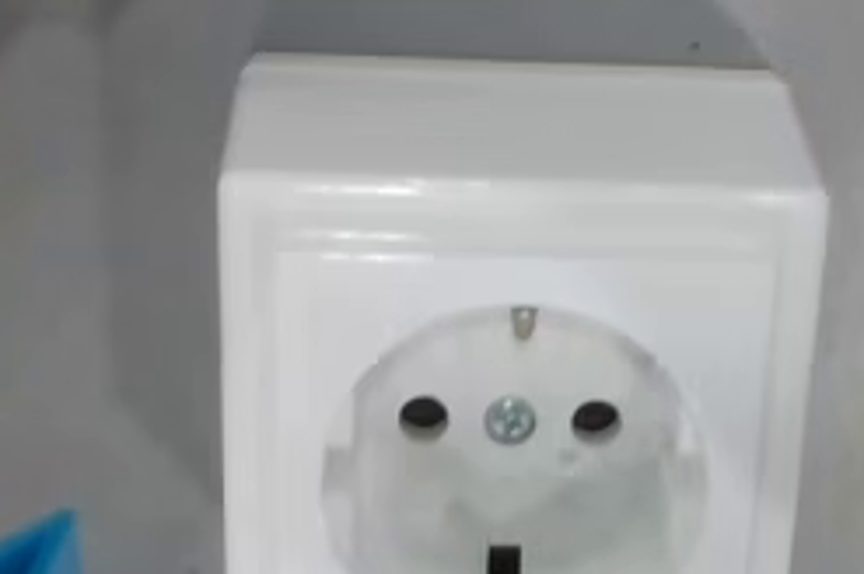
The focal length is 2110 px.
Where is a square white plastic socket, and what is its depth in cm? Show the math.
Pixel: (515, 288)
Edge pixels: (224, 381), (805, 393)
Size in pixels = sqrt((805 - 224)^2 + (393 - 381)^2) = 581 px
True size ≈ 6.0 cm
Distance = focal length * true size / size in pixels = 2110 * 6.0 / 581 = 21.8 cm
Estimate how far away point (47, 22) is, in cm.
24.4
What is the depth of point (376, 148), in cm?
21.7
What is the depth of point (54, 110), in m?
0.25
